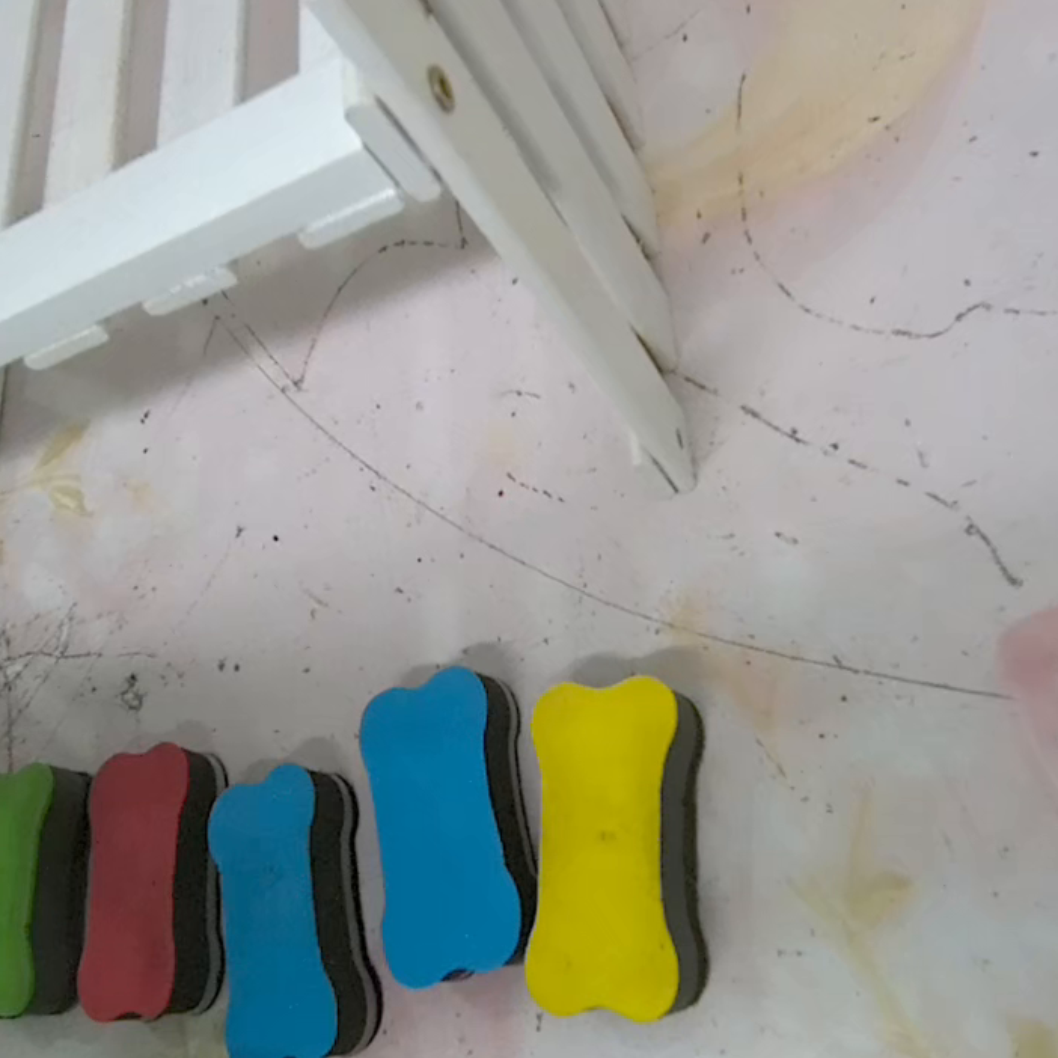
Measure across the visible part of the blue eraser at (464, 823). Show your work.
Actual size ≈ 3.9 cm
Opposite edges: (376, 834), (523, 817)
Size in pixels = sqrt((523 - 376)^2 + (834 - 817)^2) = 148 px
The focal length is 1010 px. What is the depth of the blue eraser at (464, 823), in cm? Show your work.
Distance from the camera = focal length * actual size / size in pixels = 1010 * 3.9 / 148 = 26.6 cm
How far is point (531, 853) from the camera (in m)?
0.257
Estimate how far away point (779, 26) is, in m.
0.301
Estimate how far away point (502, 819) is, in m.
0.251
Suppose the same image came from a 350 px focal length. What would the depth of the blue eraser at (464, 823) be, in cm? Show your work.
Distance from the camera = focal length * actual size / size in pixels = 350 * 3.9 / 148 = 9.2 cm
